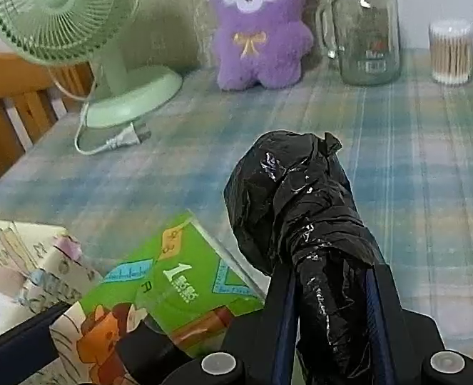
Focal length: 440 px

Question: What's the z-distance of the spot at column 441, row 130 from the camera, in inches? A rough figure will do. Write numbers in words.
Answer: sixteen inches

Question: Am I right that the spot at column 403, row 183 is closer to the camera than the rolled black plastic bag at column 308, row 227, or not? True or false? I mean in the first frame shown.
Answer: false

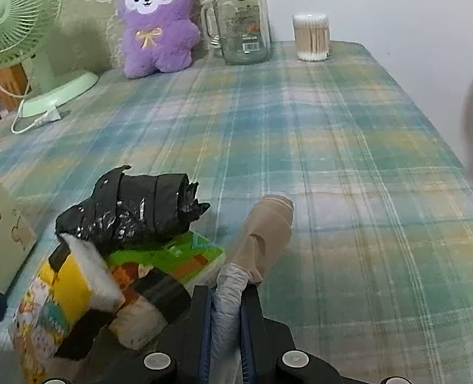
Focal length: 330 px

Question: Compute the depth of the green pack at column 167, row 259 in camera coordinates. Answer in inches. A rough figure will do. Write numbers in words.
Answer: seven inches

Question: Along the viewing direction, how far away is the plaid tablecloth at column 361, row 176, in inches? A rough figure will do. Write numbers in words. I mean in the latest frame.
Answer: nine inches

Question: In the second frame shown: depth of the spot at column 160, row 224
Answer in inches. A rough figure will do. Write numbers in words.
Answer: seven inches

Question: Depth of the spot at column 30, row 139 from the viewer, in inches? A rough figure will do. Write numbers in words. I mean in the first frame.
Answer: thirty-six inches

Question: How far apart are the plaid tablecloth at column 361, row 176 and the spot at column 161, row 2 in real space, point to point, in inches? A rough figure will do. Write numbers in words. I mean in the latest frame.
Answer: seventeen inches

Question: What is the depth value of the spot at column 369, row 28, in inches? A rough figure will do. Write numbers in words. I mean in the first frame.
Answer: nineteen inches

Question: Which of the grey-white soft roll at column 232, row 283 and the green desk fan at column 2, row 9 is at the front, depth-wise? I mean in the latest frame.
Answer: the grey-white soft roll

